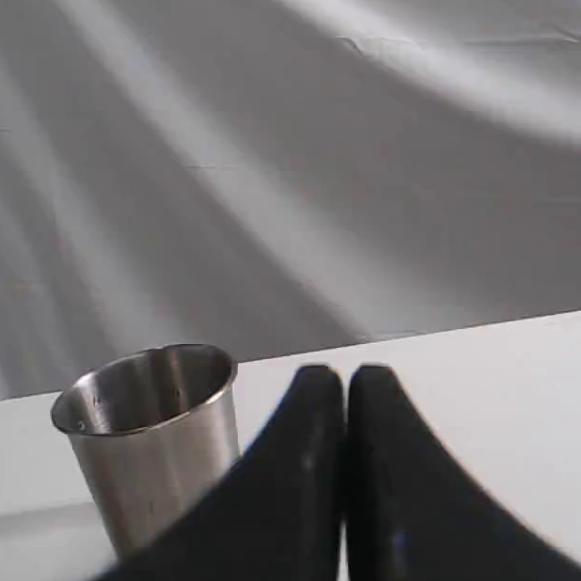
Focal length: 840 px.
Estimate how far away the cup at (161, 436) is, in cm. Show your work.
Physical size: about 7.5 cm
Edges: (84, 475), (233, 402)
Size in pixels = sqrt((233 - 84)^2 + (475 - 402)^2) = 166 px
Depth = focal length * physical size / size in pixels = 840 * 7.5 / 166 = 38.0 cm
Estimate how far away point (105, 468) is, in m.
0.380
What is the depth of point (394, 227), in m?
1.108
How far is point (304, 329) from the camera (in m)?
1.132
